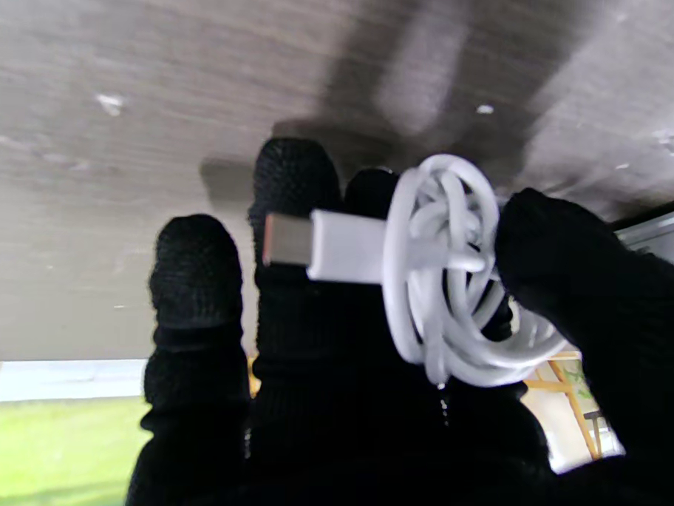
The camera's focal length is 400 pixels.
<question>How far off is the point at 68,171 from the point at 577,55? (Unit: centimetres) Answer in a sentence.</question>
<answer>Going straight from the point at 577,55 to the point at 68,171 covers 10.3 cm.</answer>
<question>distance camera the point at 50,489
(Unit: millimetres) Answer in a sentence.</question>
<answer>The range from the camera to the point at 50,489 is 351 mm.</answer>
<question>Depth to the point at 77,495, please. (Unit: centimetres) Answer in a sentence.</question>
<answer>The point at 77,495 lies at roughly 35.4 cm from the camera.</answer>
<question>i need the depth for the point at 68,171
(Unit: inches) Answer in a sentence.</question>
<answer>The point at 68,171 sits 3.6 in from the camera.</answer>
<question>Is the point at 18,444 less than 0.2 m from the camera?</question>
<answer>no</answer>
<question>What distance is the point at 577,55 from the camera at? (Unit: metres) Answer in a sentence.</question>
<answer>In this image, the depth of the point at 577,55 is roughly 0.064 m.</answer>
